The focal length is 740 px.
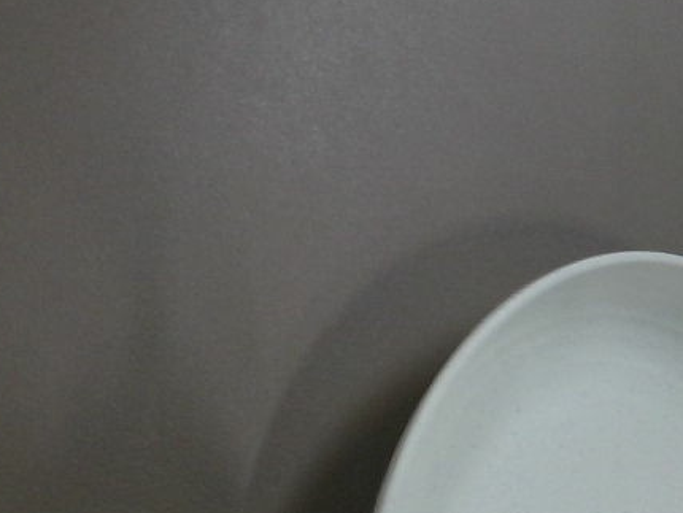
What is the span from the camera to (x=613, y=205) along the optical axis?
23.6 cm

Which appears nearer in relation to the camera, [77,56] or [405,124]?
[77,56]

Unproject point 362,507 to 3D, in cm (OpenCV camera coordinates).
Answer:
(0.5, 6.0, 17.5)

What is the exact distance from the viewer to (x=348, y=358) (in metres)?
0.181

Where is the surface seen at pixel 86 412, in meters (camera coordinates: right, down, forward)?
(-0.052, 0.032, 0.150)

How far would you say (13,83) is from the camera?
0.513 ft

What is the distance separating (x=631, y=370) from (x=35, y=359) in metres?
0.161

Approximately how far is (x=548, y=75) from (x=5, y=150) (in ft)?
0.522

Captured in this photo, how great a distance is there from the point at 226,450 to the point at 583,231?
0.130 metres

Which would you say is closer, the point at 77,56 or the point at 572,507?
the point at 77,56

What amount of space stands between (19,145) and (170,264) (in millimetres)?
39

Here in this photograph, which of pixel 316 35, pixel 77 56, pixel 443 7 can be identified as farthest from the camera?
pixel 443 7

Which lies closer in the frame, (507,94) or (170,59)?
(170,59)

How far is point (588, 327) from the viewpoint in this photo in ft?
0.668

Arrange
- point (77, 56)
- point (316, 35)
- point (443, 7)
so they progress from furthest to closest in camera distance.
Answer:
point (443, 7)
point (316, 35)
point (77, 56)

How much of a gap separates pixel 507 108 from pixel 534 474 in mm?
105

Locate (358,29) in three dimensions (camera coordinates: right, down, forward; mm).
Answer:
(4, -61, 202)

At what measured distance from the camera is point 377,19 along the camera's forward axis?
206 mm

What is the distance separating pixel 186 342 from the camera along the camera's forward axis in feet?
0.533

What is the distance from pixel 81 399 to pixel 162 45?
8.3 cm

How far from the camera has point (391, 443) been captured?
18.2cm

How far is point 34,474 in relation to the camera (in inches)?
5.63

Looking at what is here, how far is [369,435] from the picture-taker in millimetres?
179
